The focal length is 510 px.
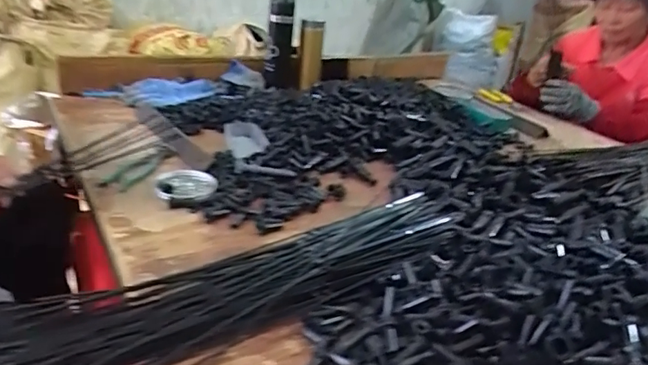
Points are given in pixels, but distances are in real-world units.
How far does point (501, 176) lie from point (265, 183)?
0.382 metres

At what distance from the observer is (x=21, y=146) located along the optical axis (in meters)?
1.172

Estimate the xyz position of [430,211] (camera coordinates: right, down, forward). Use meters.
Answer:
(0.151, 0.042, 0.719)

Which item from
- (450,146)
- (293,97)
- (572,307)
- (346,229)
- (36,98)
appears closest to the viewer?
(572,307)

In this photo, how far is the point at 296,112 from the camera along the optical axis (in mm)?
1016

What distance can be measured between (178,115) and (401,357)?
2.285ft

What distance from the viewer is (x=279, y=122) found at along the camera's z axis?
3.205 ft

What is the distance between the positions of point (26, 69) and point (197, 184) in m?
1.436

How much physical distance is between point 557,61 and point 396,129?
1.984 feet

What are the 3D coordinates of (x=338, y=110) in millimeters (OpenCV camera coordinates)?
(31, -151, 1060)

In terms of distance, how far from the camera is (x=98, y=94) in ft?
3.615

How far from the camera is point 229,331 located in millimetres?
514

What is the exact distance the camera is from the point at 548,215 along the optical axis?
0.769 meters

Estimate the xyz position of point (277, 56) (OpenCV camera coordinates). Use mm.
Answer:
(-116, -312, 1259)

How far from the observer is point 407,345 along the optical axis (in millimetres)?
494

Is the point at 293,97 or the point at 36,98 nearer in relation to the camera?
the point at 293,97

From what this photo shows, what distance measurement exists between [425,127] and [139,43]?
66.08 inches

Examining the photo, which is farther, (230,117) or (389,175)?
(230,117)

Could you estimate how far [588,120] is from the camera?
1371 mm

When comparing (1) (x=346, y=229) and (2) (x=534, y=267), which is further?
(1) (x=346, y=229)

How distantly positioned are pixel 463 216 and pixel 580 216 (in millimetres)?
210

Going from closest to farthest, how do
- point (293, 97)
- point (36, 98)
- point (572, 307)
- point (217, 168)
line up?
point (572, 307) < point (217, 168) < point (293, 97) < point (36, 98)

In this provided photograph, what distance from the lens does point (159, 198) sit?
0.747 m
